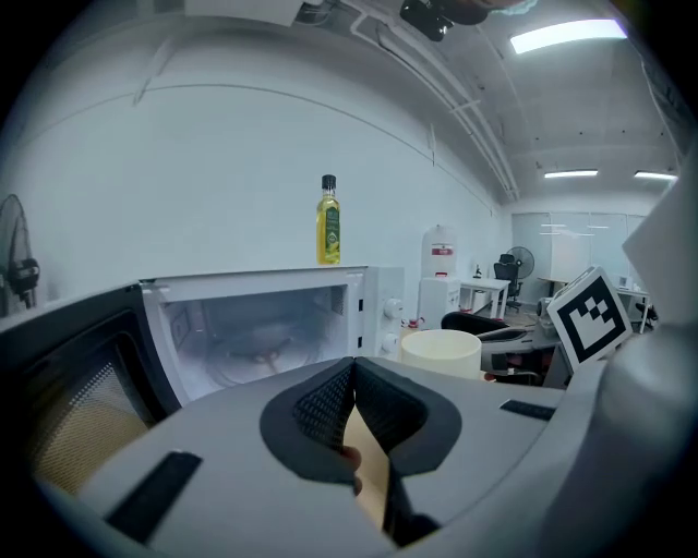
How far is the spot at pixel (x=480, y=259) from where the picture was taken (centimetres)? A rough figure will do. 245 cm.
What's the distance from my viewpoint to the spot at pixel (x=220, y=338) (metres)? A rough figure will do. 0.36 m.
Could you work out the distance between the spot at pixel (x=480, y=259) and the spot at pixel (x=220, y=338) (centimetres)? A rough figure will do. 339 cm.
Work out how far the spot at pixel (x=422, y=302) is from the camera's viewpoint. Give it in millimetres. 1479 mm.
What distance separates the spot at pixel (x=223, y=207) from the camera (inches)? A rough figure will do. 26 in.
